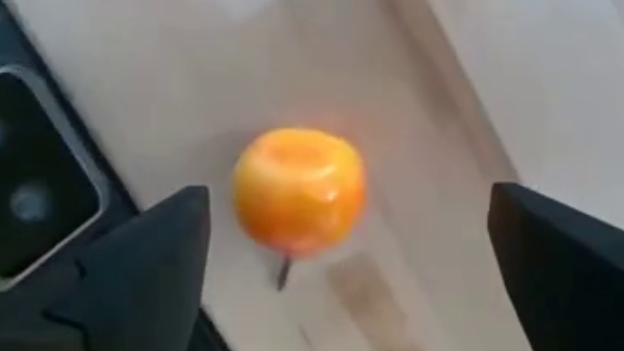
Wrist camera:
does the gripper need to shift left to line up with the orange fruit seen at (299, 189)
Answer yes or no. Yes
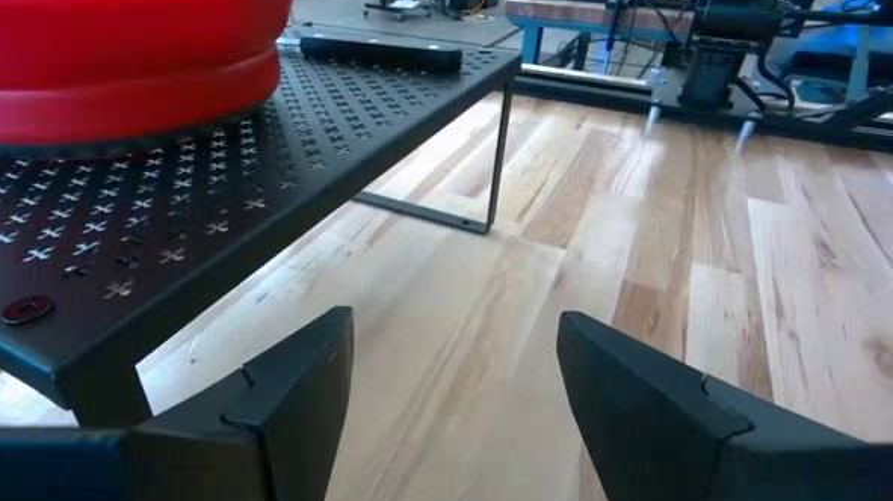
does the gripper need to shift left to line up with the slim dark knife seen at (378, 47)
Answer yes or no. Yes
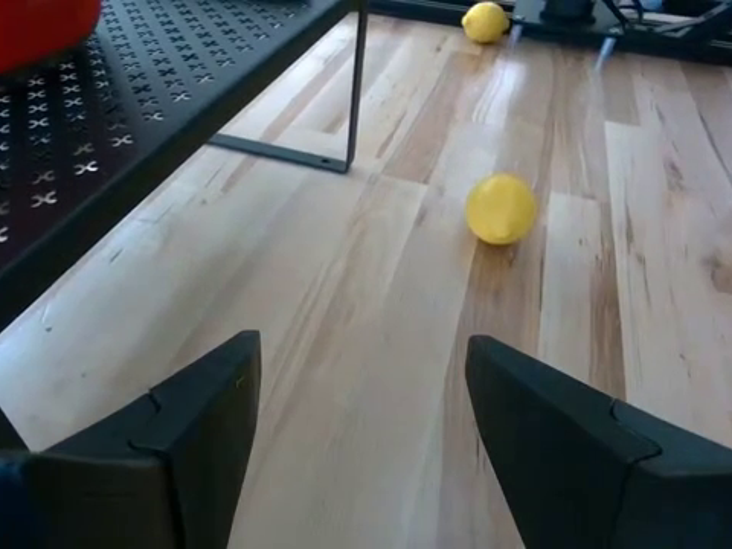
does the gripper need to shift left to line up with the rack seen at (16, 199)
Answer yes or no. Yes
